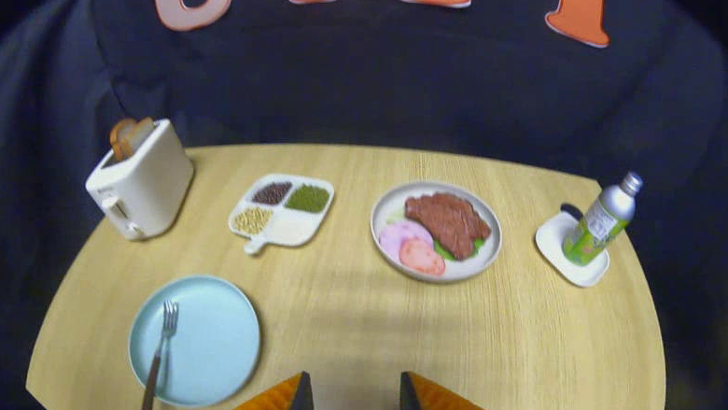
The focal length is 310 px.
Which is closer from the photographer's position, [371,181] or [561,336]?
[561,336]

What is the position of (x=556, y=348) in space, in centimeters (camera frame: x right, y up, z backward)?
(25.9, -20.2, -30.1)

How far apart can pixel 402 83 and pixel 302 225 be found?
40.4cm

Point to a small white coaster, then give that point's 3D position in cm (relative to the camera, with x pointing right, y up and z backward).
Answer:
[566,250], at (32.3, -6.8, -40.8)

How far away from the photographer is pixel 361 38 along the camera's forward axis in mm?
546

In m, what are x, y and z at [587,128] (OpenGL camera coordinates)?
(0.515, 0.234, -0.555)

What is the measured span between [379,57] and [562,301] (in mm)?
605

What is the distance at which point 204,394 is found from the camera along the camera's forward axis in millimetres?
263

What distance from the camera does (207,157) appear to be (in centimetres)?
70.5

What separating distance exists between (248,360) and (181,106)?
2.747 ft

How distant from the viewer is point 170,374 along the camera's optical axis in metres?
0.280

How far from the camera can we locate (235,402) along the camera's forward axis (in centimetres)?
26.7

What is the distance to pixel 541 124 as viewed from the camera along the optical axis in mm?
593

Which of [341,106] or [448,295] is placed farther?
[341,106]

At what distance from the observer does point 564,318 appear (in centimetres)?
33.2

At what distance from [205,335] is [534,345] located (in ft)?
1.432

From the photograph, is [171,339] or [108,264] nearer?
[171,339]

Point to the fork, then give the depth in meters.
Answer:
(159, 357), 0.290 meters

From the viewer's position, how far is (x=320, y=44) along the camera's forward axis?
571 mm
